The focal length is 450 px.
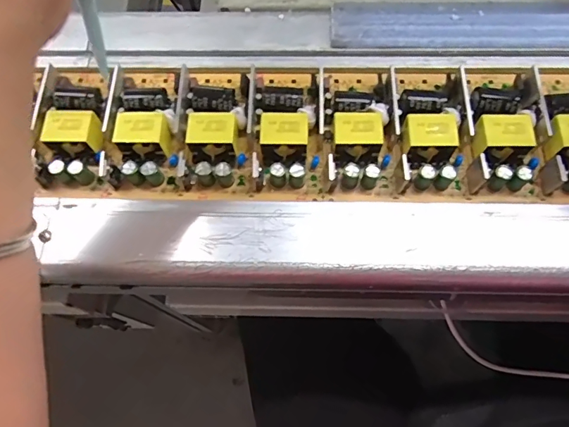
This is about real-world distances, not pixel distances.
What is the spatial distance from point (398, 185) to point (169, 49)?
7.05 inches

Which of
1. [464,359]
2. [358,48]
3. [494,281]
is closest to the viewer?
[494,281]

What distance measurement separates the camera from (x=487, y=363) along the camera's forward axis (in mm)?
353

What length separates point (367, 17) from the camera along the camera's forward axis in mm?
305

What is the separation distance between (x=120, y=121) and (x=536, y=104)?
0.254 metres

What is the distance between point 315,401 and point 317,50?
1.049ft

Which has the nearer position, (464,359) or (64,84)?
(64,84)

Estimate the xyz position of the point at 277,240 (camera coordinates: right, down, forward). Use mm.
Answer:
(-4, 15, 253)

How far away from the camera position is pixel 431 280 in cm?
24.6

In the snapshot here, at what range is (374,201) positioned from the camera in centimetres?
26.5

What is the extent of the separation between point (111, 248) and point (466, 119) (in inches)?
8.76

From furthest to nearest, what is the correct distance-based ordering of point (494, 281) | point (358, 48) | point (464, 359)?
point (464, 359)
point (358, 48)
point (494, 281)

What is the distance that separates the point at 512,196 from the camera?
0.268m

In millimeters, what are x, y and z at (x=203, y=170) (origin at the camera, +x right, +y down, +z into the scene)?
(-49, -26, 267)

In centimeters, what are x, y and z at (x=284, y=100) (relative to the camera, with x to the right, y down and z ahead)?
(0.0, -7.1, 27.8)

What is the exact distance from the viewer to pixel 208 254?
0.251m

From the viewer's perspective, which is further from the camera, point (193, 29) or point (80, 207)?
point (193, 29)

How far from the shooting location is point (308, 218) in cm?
25.8

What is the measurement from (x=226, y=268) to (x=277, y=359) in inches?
8.53

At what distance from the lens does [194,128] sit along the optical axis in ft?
0.880

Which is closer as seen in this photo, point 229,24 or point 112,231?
point 112,231

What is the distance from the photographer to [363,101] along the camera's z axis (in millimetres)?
278

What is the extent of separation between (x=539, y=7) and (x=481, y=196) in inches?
5.84
